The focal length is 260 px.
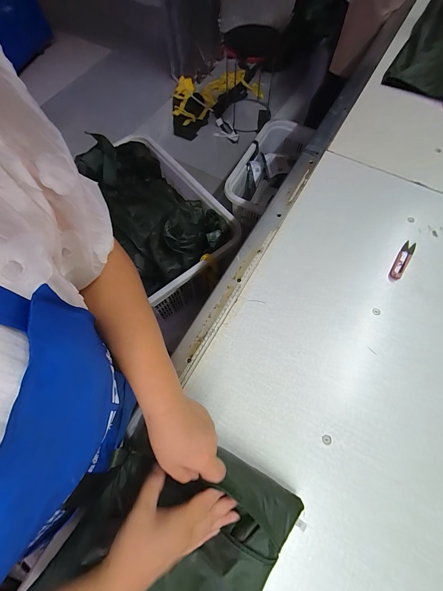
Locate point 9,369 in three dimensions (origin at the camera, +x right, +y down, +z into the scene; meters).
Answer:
(-0.124, 0.043, 0.153)

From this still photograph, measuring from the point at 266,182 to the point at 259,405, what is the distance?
1189 millimetres

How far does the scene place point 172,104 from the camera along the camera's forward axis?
2006mm

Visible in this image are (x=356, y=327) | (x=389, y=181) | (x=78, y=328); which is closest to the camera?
(x=78, y=328)

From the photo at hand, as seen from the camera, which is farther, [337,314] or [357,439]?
[337,314]

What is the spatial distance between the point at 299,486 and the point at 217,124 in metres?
2.290

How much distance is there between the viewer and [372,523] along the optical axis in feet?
1.213

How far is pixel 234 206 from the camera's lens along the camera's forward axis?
4.334 ft

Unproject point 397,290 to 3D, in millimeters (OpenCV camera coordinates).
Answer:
(349, -10, 520)

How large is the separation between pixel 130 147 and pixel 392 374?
138.7cm

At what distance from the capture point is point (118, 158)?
1261mm

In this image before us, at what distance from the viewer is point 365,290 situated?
0.520 m

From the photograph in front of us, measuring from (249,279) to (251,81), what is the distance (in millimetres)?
2476

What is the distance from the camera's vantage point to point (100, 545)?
0.317 metres

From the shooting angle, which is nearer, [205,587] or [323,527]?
[205,587]

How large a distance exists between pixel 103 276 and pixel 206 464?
243 mm

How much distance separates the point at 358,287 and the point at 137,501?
500 millimetres

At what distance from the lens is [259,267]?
537 millimetres

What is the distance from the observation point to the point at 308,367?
0.456 meters

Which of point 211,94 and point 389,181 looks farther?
point 211,94

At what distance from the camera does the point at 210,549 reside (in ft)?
1.076

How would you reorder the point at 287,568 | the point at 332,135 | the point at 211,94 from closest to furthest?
1. the point at 287,568
2. the point at 332,135
3. the point at 211,94

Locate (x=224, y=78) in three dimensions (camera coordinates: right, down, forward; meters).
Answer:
(0.024, -1.764, 2.130)
